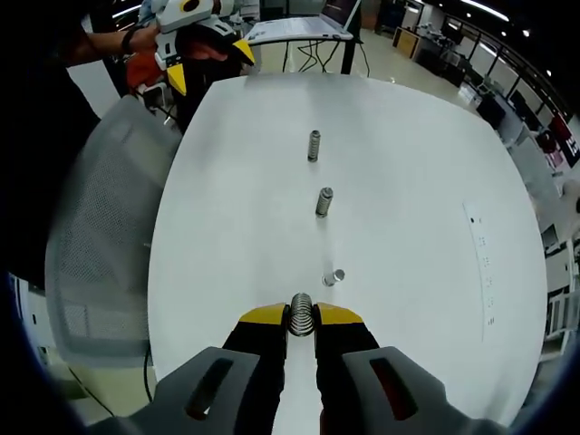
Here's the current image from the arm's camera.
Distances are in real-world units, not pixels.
The straight-line distance between the point at 334,292 and the point at 386,203 is 152 mm.
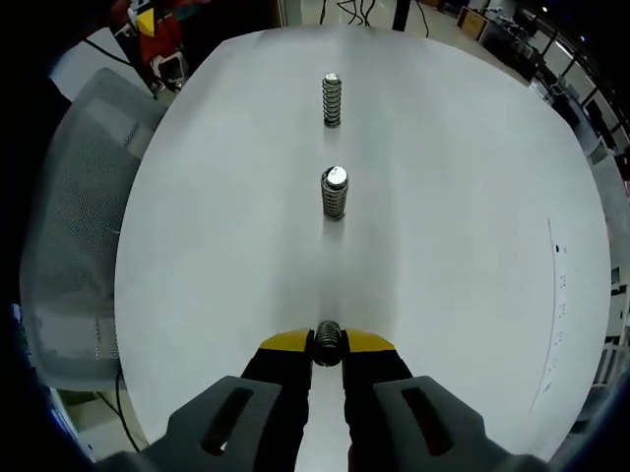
The straight-line distance between the point at 293,204 and the point at 210,148 is 119 mm.
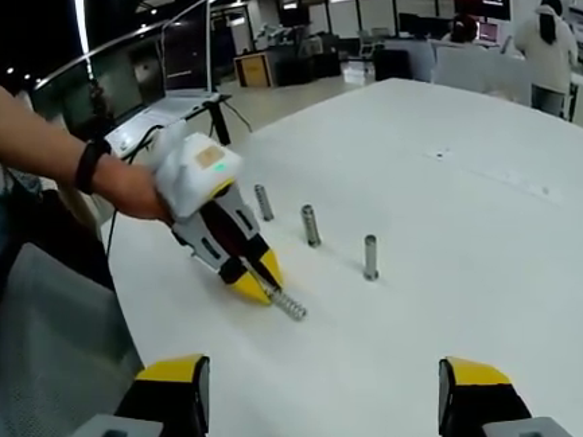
The straight-line distance between the point at 357,45 and the point at 486,249 is 6039 mm.
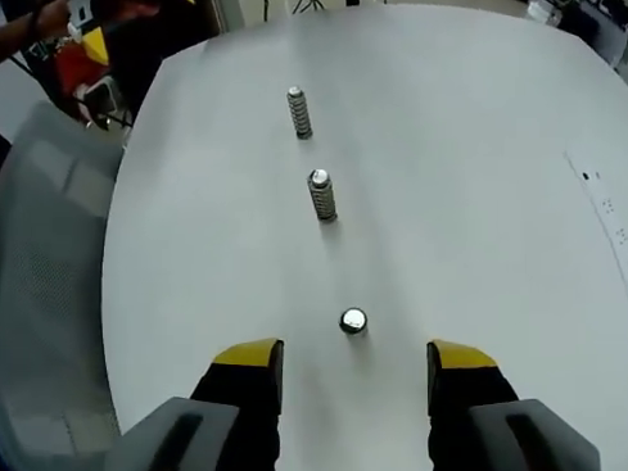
The straight-line distance between the point at 229,342 and the point at 543,89 is 523 mm.
